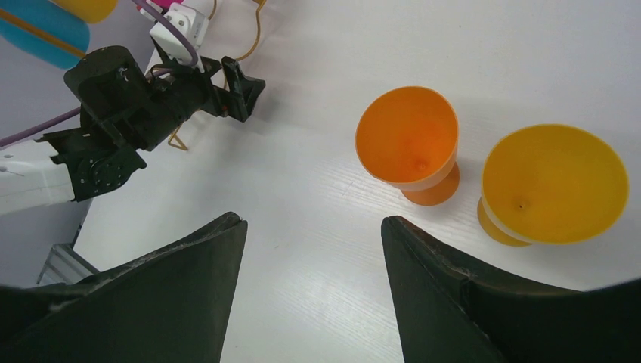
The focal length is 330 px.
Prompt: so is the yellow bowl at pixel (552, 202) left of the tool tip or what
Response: no

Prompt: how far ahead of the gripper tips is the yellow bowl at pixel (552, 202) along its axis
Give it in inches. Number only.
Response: 3.3

